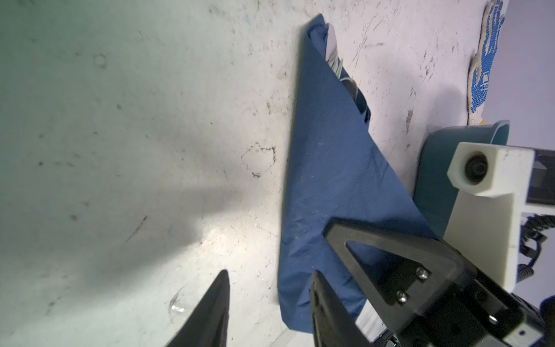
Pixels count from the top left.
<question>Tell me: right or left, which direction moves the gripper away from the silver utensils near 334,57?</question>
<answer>Left.</answer>
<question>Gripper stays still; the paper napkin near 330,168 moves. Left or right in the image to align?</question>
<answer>Left.</answer>
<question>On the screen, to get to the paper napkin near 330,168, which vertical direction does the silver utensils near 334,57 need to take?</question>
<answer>Down.</answer>
